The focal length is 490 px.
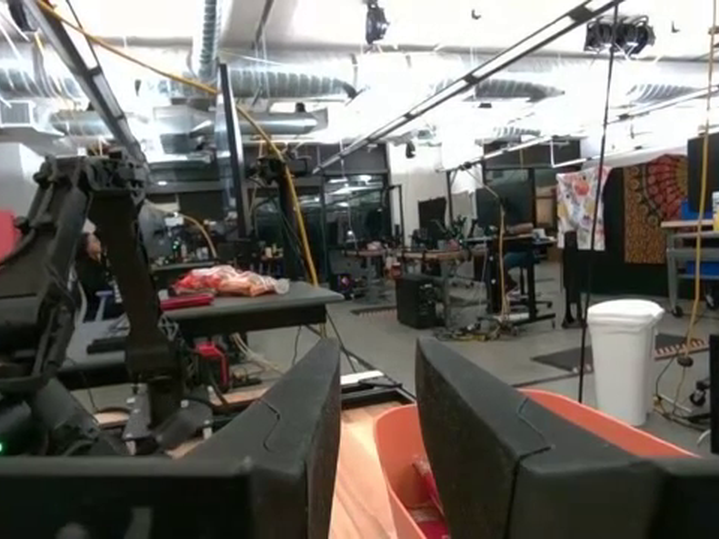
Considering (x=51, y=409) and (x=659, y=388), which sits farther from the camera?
(x=659, y=388)

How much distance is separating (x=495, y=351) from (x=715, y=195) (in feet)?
5.853

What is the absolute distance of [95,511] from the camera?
33 mm

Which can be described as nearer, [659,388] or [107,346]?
[107,346]

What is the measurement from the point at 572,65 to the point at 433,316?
2.925m

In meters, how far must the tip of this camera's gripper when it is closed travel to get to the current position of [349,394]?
0.730

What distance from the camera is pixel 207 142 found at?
5042mm

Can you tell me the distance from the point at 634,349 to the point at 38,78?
4.449m

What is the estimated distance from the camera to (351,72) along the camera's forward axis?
448.4cm

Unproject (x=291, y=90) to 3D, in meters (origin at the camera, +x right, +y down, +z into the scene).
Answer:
(-0.626, -1.636, 4.404)

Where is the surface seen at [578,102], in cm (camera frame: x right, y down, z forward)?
(230.3, -175.7, 518.5)

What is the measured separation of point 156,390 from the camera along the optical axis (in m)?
0.708

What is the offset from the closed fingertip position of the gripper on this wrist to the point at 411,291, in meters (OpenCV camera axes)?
(0.484, 0.189, 4.572)

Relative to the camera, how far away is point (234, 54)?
13.457ft

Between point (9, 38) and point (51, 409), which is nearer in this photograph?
point (51, 409)

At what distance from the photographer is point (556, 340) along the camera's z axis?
13.064 feet

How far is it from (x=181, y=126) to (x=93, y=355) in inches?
176.16

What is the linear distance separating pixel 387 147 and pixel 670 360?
11.424 feet

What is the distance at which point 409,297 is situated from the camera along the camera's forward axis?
15.385 ft

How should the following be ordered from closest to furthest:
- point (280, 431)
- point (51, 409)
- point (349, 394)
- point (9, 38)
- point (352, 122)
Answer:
1. point (280, 431)
2. point (51, 409)
3. point (349, 394)
4. point (9, 38)
5. point (352, 122)

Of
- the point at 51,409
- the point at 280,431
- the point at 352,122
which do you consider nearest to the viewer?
the point at 280,431

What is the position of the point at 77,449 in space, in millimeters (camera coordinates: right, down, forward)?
(-223, 143, 370)

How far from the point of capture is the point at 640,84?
16.037 feet

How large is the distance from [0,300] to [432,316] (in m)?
4.379

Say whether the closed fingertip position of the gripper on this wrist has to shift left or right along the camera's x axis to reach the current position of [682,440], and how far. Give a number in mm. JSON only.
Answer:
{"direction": "right", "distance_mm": 1463}

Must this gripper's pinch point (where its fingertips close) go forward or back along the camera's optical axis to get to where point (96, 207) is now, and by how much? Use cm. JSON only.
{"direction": "forward", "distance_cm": 47.5}

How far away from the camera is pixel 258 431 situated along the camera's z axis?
0.206 ft
